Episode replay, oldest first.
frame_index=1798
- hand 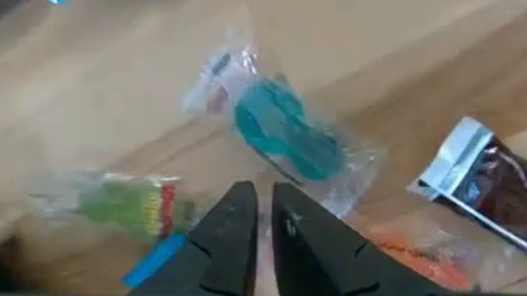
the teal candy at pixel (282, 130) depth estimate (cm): 18.3
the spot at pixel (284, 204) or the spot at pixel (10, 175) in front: spot at pixel (284, 204)
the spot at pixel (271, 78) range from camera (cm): 18.1
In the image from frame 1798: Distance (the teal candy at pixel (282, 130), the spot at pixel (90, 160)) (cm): 9.1
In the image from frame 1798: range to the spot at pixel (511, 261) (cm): 17.7
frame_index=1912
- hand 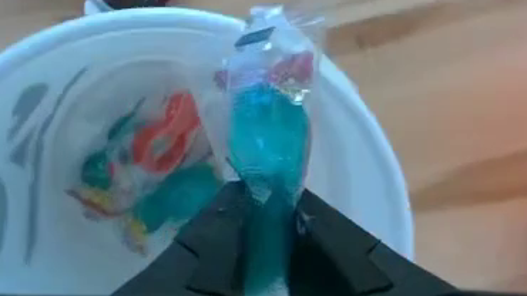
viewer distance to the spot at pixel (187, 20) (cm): 11.6
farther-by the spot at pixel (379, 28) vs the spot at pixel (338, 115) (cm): 11.1
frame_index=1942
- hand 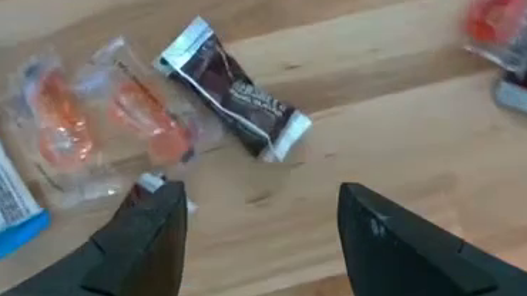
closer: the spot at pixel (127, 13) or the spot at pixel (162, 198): spot at pixel (162, 198)
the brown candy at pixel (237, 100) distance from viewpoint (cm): 22.4
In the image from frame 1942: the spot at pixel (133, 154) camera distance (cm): 23.0
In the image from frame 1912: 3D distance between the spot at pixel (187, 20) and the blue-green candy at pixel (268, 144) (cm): 4.3
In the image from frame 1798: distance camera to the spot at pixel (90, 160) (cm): 20.7
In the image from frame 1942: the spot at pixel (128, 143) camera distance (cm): 22.9
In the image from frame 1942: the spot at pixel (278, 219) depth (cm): 24.8
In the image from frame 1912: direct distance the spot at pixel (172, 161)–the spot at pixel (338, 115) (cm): 10.9
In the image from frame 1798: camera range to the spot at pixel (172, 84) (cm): 19.0
